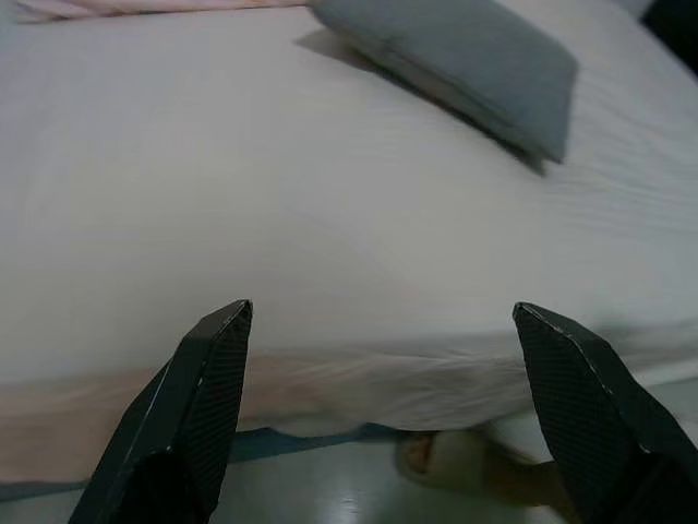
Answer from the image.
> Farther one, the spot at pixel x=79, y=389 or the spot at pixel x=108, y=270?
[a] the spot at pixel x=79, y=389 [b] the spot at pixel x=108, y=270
b
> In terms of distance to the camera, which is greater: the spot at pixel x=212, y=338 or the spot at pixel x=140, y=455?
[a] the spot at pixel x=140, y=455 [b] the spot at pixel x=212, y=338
b
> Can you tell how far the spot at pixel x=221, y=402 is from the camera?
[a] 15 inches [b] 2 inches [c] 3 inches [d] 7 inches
c
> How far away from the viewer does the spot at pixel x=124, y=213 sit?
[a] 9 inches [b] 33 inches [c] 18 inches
c
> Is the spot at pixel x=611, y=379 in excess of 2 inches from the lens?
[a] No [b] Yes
b
